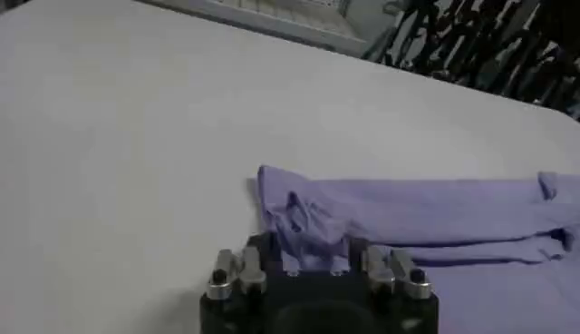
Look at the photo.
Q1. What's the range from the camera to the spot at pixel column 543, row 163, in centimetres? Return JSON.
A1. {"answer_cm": 49.5}

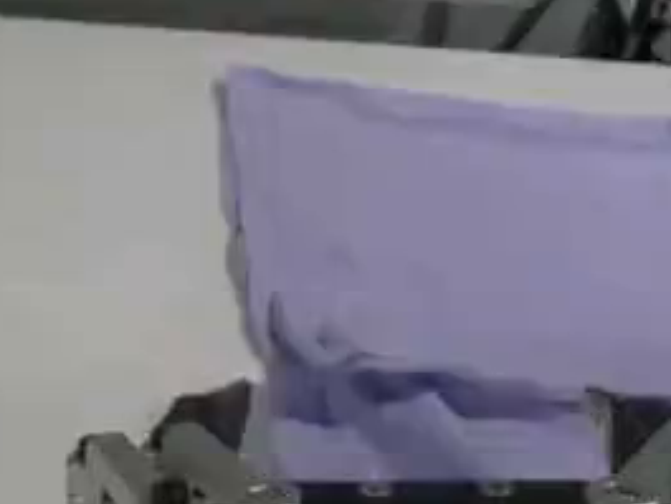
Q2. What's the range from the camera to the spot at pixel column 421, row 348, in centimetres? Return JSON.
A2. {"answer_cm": 32.0}

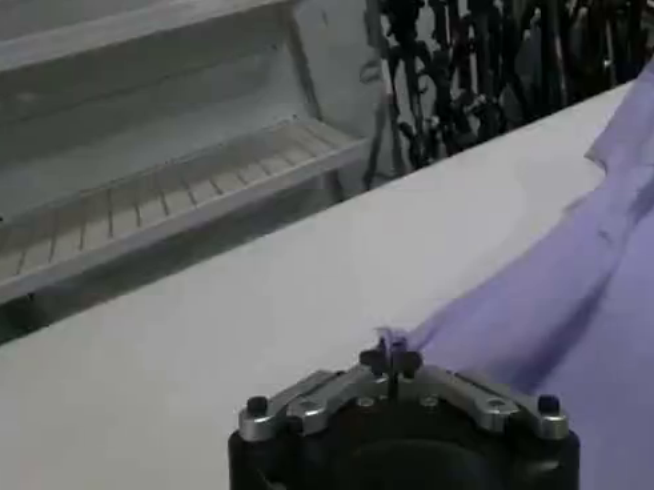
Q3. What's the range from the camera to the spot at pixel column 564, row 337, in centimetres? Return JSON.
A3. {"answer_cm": 32.4}

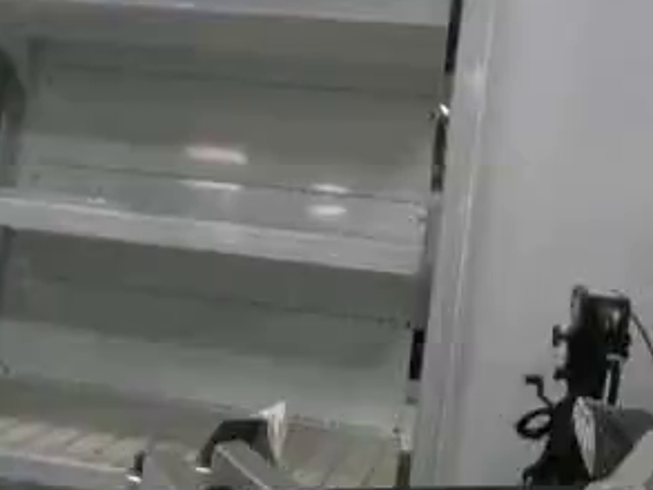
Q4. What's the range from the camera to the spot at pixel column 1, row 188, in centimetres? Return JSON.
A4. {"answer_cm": 154.5}

